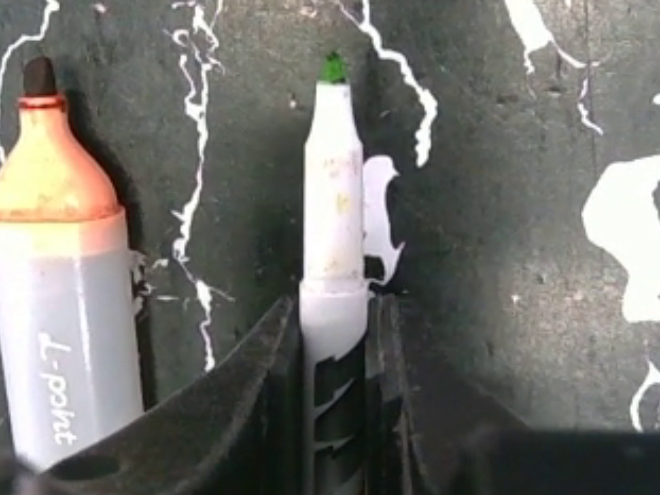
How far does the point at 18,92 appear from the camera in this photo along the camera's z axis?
0.148m

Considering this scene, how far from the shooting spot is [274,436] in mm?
93

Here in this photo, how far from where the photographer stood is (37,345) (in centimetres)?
14.6

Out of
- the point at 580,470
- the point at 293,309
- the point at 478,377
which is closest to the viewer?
the point at 580,470

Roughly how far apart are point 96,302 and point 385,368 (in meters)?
0.060

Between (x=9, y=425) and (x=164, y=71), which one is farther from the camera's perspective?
(x=9, y=425)

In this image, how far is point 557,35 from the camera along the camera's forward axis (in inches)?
5.33

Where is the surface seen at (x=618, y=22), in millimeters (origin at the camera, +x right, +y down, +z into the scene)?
(48, -37, 134)

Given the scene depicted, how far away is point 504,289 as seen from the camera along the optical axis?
0.149 metres

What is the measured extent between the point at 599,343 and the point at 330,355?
52 millimetres

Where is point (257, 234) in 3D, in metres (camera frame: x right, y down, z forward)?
(-0.013, -0.002, 0.151)

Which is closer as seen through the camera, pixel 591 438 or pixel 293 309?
pixel 591 438

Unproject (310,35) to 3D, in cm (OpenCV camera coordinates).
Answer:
(-0.3, -3.6, 14.0)

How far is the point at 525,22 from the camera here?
0.444ft

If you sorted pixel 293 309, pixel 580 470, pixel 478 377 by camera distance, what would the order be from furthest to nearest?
pixel 478 377
pixel 293 309
pixel 580 470

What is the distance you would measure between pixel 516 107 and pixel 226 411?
77mm

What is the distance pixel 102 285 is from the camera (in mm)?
143

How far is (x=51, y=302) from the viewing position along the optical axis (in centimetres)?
14.3

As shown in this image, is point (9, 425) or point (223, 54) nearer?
point (223, 54)

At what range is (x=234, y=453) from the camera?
7.8 centimetres

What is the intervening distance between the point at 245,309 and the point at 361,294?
2.8cm

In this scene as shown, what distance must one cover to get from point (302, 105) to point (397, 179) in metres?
0.021

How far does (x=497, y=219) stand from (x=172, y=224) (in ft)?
0.190
